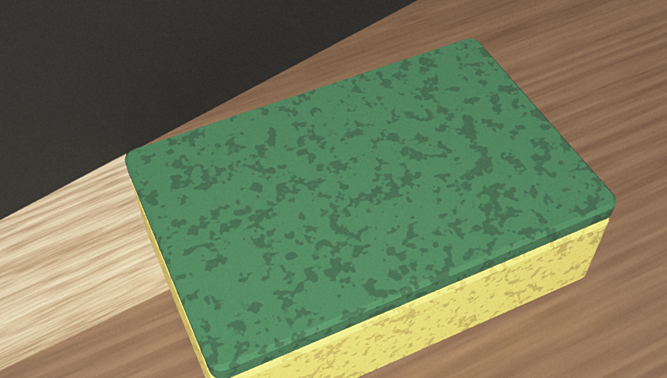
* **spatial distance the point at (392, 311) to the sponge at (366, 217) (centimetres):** 2.3
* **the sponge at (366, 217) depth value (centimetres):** 19.2
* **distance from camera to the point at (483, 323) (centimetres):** 21.2
